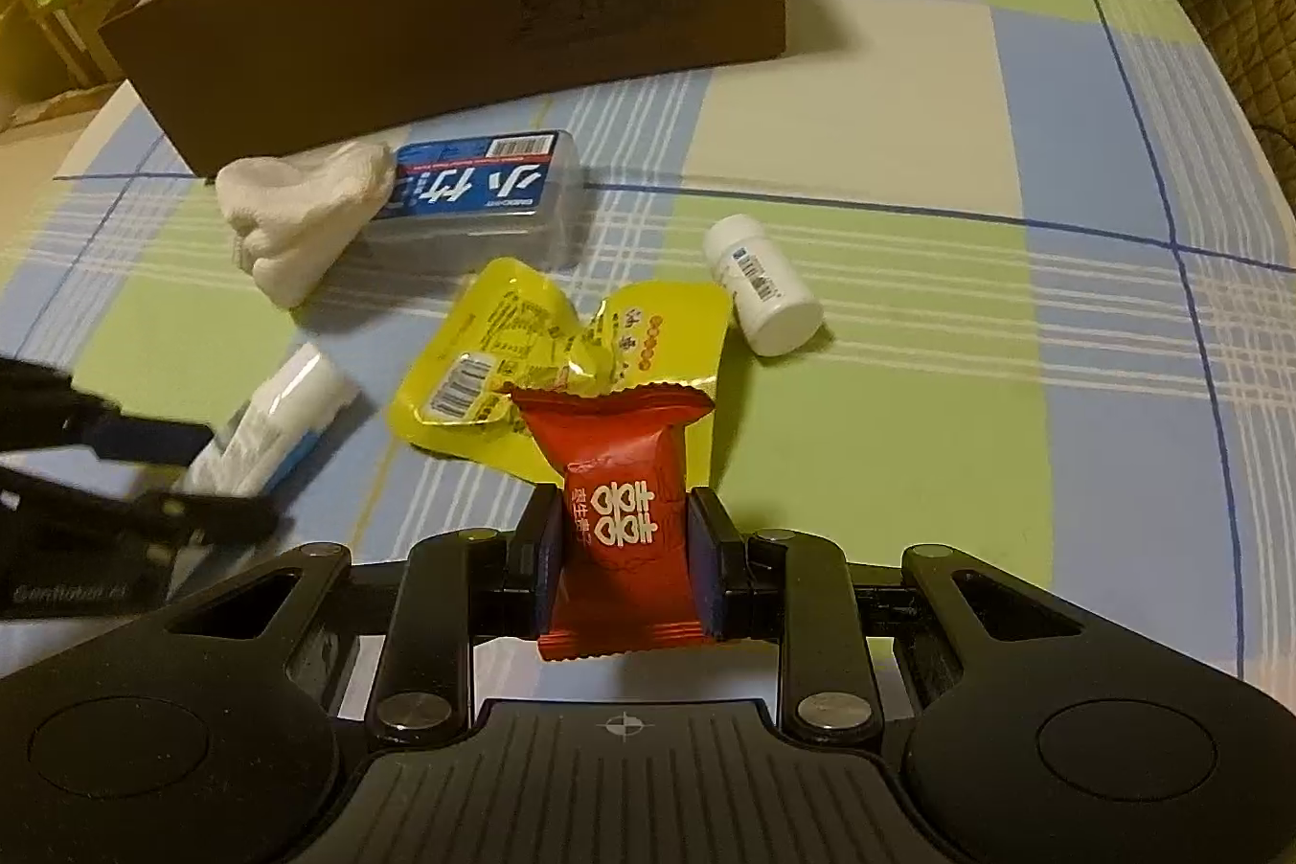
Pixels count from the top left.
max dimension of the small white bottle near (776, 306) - 2.0 inches.
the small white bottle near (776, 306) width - 0.9 inches.
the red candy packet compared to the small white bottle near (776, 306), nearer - The red candy packet.
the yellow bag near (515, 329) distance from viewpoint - 9.9 inches.
